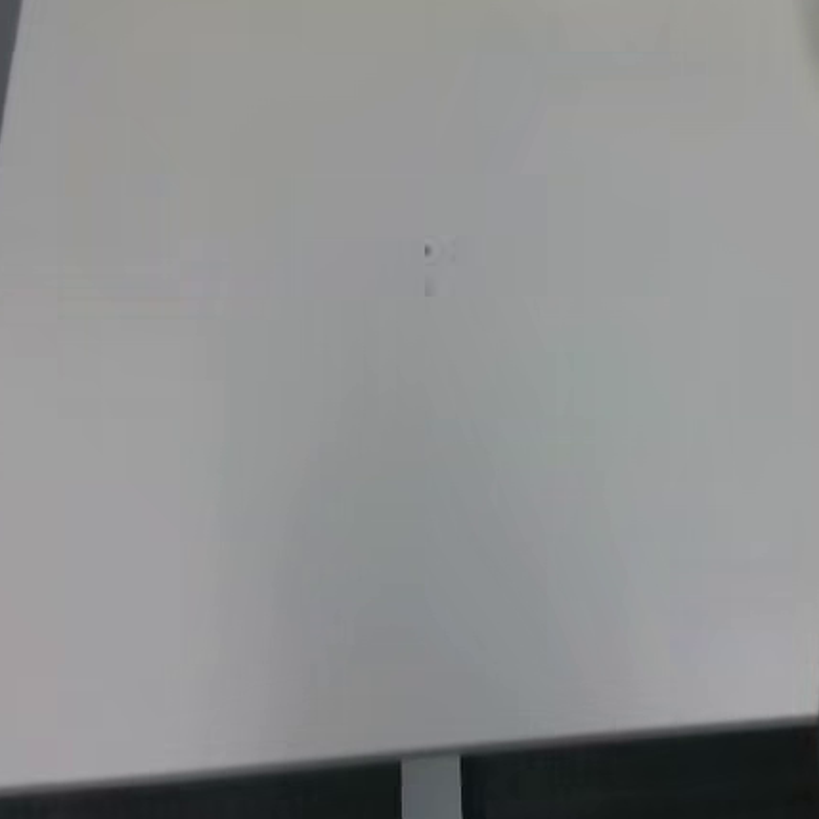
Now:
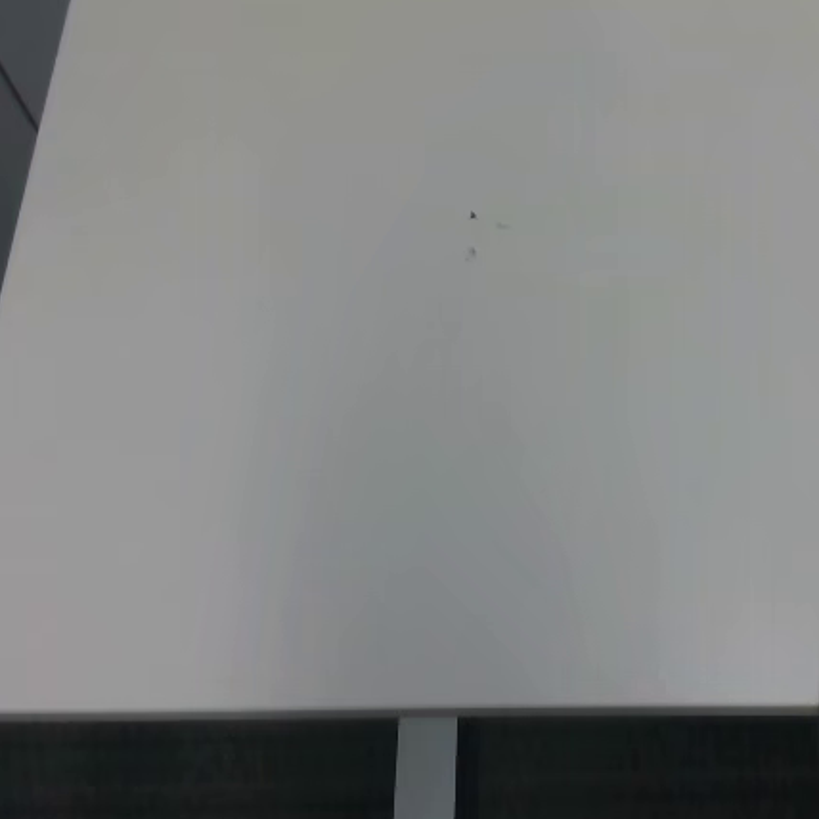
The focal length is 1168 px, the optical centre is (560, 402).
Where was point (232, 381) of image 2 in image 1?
[201, 438]
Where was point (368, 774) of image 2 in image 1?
[375, 812]
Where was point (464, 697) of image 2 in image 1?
[458, 734]
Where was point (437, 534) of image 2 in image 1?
[419, 574]
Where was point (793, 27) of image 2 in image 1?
[728, 39]
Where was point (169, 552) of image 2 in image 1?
[152, 616]
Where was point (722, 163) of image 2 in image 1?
[670, 179]
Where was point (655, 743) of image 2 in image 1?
[659, 754]
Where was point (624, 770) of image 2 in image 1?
[631, 784]
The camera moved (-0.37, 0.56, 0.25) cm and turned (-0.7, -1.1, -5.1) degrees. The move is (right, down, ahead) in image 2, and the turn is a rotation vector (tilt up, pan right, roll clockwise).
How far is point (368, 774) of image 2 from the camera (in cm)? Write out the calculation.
Same point in image 1: (375, 812)
Lens distortion: small
Corrected for the turn = (375, 812) rotated by (0.7, 1.1, 5.1) degrees = (364, 778)
Shift in x = 364 - 368 = -4 px, too small to triangulate
Depth: about 125.0 cm
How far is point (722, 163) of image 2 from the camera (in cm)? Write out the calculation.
Same point in image 1: (670, 179)
Lens distortion: small
Corrected for the turn = (670, 179) rotated by (0.7, 1.1, 5.1) degrees = (713, 175)
Shift in y = 175 - 163 = 12 px
Pixels from centre = 175 - 402 = -227 px
Depth = (focal length * move down - pixels from centre * move ahead) / shift = (1168 * 0.56 - (-227) * 0.25) / 12 = (654.08 - (-56.75)) / 12 = 710.83 / 12 = 59.2 cm
